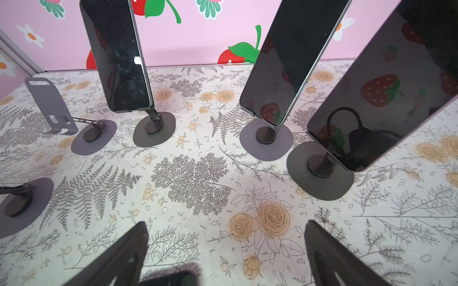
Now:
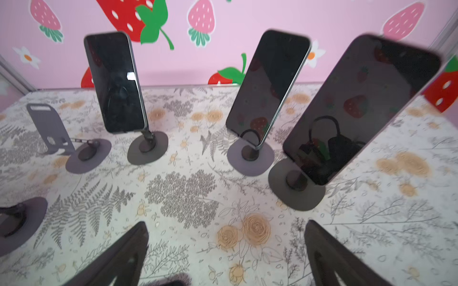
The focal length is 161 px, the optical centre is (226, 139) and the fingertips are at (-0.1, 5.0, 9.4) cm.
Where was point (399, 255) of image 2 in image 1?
[447, 255]
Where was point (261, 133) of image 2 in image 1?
[278, 114]
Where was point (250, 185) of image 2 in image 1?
[265, 171]
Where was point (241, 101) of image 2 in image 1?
[255, 78]
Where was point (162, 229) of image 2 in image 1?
[169, 215]
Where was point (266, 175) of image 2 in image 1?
[284, 160]
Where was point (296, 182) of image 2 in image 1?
[319, 168]
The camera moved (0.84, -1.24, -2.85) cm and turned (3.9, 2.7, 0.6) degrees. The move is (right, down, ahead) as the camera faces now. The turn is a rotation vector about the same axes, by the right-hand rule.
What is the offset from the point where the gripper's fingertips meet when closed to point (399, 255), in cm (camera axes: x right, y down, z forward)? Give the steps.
In image 1: (447, 255)
Lens distortion: small
Without the rotation = (447, 255) rotated by (-3.9, -2.7, -0.6) degrees = (438, 262)
Shift in x = 438 - 399 = 39 px
Pixels from centre = 438 - 226 = 212 px
Depth = (focal length * move right - pixels from centre * move ahead) / shift = (161 * 0.84 - 212 * (-2.85)) / 39 = (135.24 - (-604.2)) / 39 = 739.44 / 39 = 19.0 cm
Right of the camera: about 20.5 cm
Down from the camera: about 12.9 cm
From the fingertips = (right, down, depth) - fingertips = (20.5, 12.9, 19.0) - (-0.1, 5.0, 9.4) = (20.6, 7.9, 9.6) cm
Would the fingertips close on that exact spot? no
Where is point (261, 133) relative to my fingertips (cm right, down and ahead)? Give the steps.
In image 1: (278, 114)
Lens distortion: small
Without the rotation = (278, 114) rotated by (-3.9, -2.7, -0.6) degrees = (269, 125)
Shift in x = 269 - 261 = 8 px, too small to triangulate
Estimated depth: about 22.8 cm
Right of the camera: about 5.0 cm
Down from the camera: about -0.7 cm
From the fingertips = (right, down, depth) - fingertips = (5.0, -0.7, 22.8) - (-0.1, 5.0, 9.4) = (5.1, -5.7, 13.4) cm
Would the fingertips close on that exact spot? no
